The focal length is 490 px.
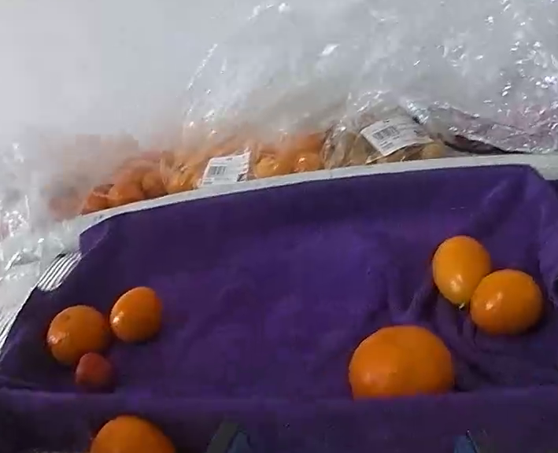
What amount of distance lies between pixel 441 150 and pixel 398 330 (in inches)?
9.50

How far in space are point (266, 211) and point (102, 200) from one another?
0.673 feet

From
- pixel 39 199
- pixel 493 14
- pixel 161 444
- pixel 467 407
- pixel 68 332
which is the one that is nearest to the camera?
pixel 467 407

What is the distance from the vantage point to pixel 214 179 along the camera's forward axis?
1.509 ft

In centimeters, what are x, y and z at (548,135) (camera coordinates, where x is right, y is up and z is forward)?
(19.1, 7.4, 31.1)

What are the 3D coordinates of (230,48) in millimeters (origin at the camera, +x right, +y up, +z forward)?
(-53, 185, 478)

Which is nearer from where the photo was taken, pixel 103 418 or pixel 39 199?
pixel 103 418

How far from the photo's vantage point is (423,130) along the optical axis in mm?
420

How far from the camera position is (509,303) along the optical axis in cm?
20.1

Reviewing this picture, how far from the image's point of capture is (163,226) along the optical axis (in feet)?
1.257

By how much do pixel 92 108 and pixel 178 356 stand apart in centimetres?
40.6

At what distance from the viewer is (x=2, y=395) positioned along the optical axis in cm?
23.0

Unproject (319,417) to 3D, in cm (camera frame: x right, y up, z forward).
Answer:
(1.4, -7.0, 16.8)

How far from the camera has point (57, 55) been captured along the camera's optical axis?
0.539 meters

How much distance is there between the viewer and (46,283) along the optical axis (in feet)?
1.410

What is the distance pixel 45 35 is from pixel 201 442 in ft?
1.798

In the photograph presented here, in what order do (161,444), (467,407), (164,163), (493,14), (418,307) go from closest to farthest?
1. (467,407)
2. (161,444)
3. (418,307)
4. (493,14)
5. (164,163)

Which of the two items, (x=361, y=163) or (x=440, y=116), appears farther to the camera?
(x=361, y=163)

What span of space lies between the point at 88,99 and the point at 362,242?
0.417m

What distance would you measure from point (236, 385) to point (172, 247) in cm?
16.4

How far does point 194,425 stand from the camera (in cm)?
18.6

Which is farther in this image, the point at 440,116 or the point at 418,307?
the point at 440,116

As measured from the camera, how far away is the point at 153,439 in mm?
185
